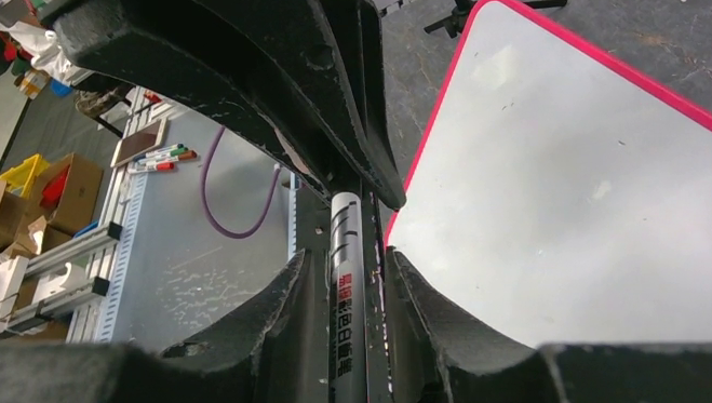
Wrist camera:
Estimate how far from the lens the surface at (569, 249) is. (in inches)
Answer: 11.6 inches
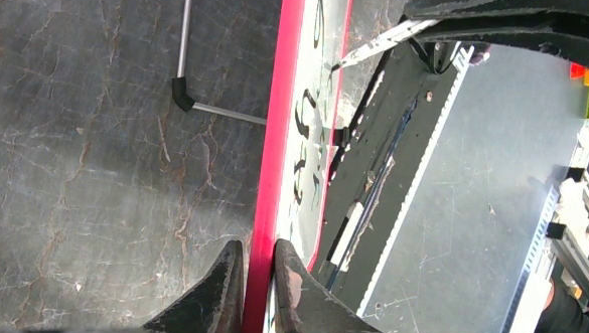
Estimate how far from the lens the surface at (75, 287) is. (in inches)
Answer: 11.1 inches
